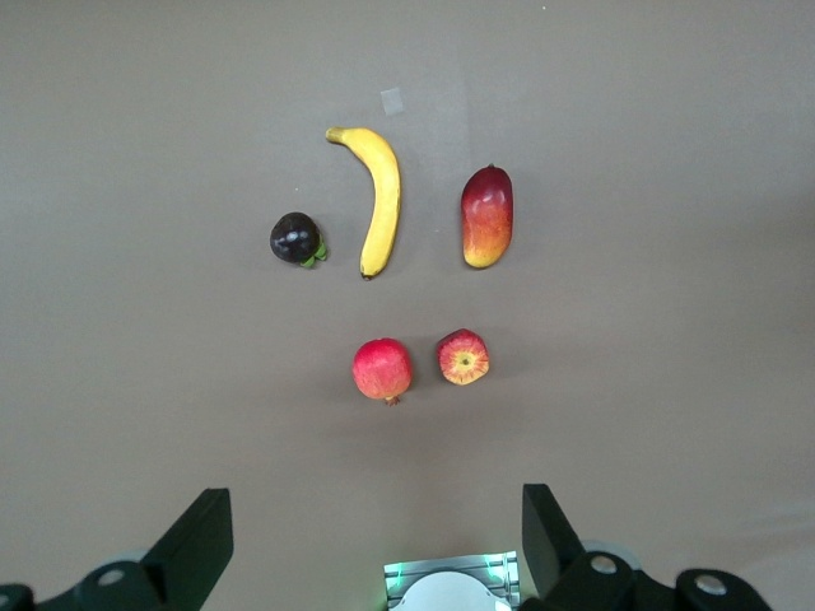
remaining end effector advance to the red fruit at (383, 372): 17.3in
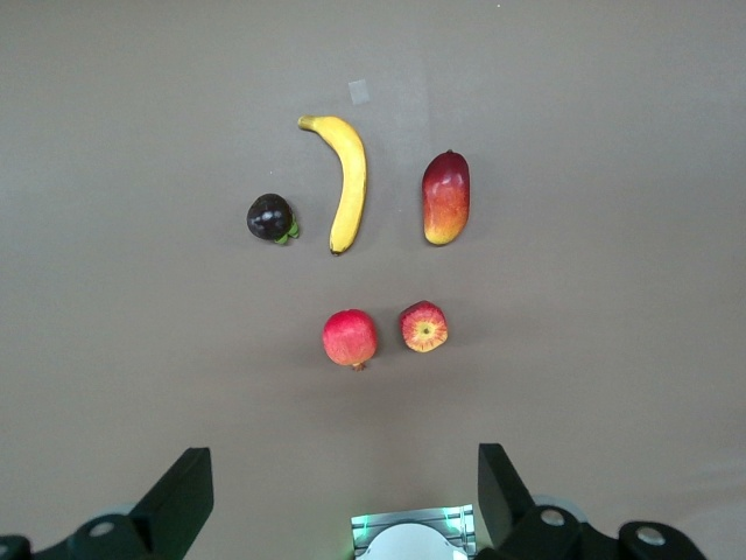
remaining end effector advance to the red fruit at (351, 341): 17.2in
